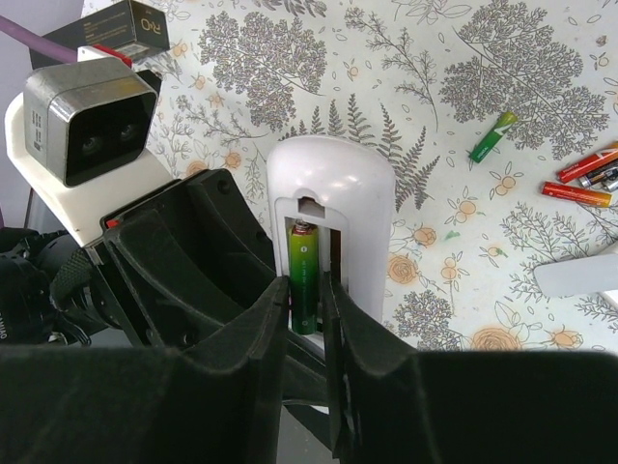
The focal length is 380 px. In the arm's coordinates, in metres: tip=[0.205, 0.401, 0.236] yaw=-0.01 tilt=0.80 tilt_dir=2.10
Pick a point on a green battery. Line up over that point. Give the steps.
Green battery: pixel (507, 120)
Going straight down, the gripper lands at: (423, 213)
Gap right in the image ≈ 0.060 m
Gap up in the image ≈ 0.077 m
Image right, in the arm's axes = (cos(yaw), sin(yaw)) = (cos(-0.01), sin(-0.01)) = (1.000, -0.010)
Image up, in the arm's axes = (-sin(yaw), cos(yaw)) = (0.010, 1.000)
Move = gap right * image right + gap up * image up = 0.060 * (1.000, -0.010) + 0.077 * (0.010, 1.000) = (0.061, 0.076) m
New position = tip + move = (0.205, 0.401) + (0.061, 0.076) = (0.266, 0.477) m
Length of the move = sqrt(0.061^2 + 0.076^2) = 0.097 m
Lined up already (within 0.02 m)? 0.097 >= 0.02, so no
